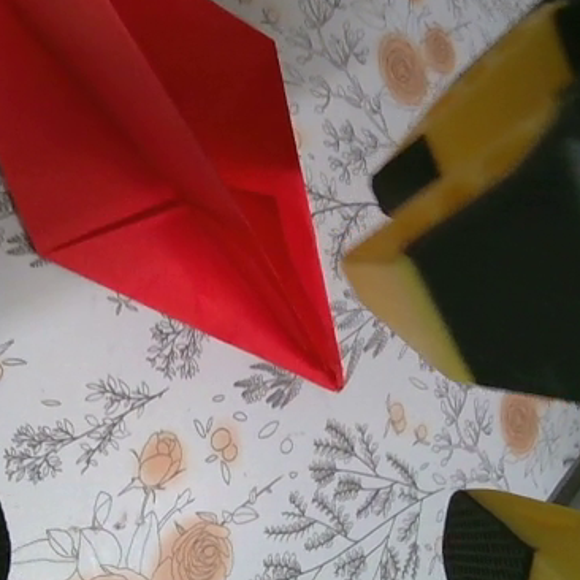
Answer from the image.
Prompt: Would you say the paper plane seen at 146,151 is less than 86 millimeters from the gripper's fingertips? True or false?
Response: false

